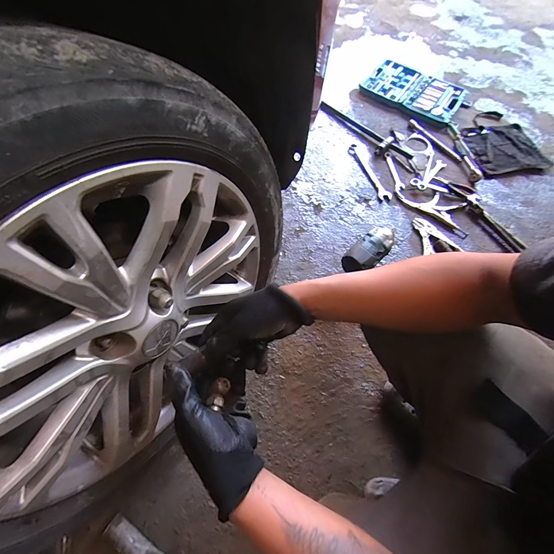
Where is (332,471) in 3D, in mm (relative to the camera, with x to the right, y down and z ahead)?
(118, 411, 606)

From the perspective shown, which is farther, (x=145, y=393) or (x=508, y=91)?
(x=508, y=91)

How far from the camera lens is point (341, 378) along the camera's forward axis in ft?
2.27

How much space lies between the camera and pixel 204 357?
13.95 inches

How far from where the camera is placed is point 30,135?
6.33 inches

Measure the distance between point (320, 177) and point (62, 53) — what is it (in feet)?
2.91

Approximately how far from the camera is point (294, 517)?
0.28 m

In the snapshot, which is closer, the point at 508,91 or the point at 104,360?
the point at 104,360

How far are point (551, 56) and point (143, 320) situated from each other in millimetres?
1936

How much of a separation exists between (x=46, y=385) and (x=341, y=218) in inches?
32.23

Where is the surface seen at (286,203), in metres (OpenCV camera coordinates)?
(0.031, -0.237, 0.930)

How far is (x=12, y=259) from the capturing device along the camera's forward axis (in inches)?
7.30

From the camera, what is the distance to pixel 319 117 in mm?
1085

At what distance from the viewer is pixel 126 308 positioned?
30.3 cm

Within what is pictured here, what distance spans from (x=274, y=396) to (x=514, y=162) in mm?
1134

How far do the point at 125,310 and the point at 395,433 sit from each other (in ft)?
2.06

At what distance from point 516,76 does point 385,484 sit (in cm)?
163.8

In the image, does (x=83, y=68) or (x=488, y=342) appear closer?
(x=83, y=68)

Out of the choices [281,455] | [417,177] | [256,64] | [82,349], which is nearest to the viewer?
[82,349]

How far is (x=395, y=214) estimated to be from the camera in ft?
3.02

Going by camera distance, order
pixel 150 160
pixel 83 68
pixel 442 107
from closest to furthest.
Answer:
pixel 83 68
pixel 150 160
pixel 442 107

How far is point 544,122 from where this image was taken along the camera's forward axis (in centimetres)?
109.5

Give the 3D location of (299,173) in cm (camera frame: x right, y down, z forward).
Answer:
(7.7, -35.1, 97.2)
